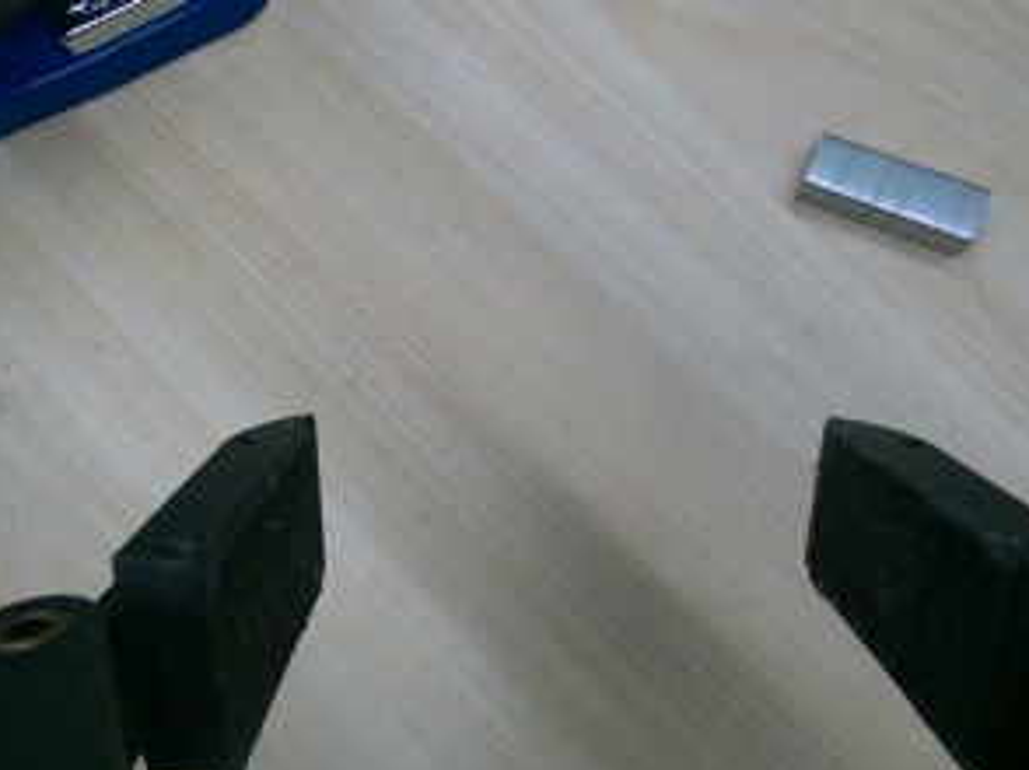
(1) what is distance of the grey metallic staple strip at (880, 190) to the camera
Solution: 0.156m.
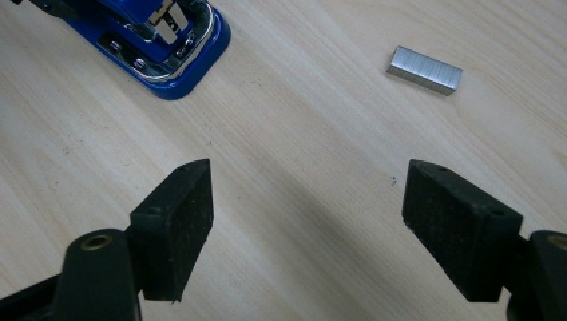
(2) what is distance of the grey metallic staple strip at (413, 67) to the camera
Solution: 0.151m.
